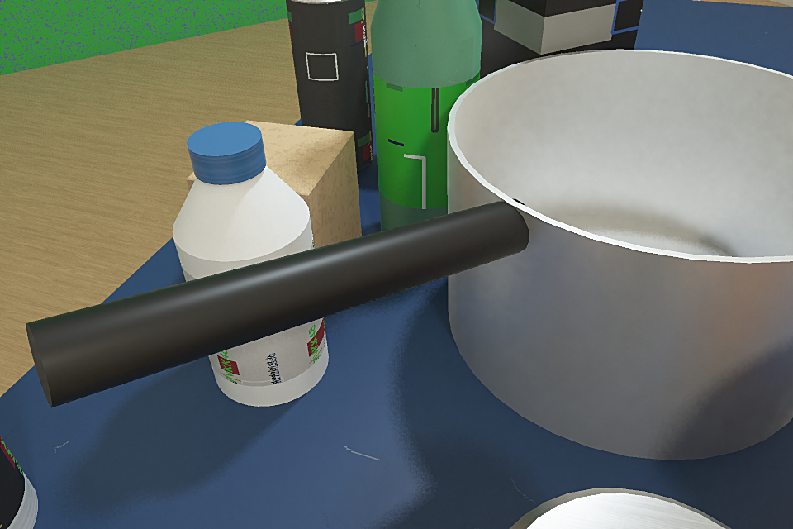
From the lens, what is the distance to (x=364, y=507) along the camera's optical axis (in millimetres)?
275

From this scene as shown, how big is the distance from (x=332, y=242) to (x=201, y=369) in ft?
0.323

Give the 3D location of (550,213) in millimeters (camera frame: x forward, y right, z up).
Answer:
(432, 104, 34)

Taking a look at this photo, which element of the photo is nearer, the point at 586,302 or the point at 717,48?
the point at 586,302

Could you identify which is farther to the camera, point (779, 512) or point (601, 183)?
point (601, 183)

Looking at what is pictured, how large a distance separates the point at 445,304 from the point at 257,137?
161 mm

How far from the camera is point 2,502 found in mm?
252

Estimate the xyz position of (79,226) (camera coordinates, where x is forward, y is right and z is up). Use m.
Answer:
(1.702, -0.839, 0.102)

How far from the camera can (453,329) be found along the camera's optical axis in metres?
0.349

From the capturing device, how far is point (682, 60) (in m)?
0.365

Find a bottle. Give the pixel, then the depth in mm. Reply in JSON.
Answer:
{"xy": [243, 233], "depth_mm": 262}

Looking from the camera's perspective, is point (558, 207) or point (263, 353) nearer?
point (263, 353)

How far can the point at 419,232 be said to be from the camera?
22.0 centimetres

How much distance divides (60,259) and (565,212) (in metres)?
1.490

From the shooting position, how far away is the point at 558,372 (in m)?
0.277

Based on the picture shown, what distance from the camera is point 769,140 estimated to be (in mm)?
354

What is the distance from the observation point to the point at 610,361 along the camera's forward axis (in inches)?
10.18

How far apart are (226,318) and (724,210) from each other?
13.01 inches
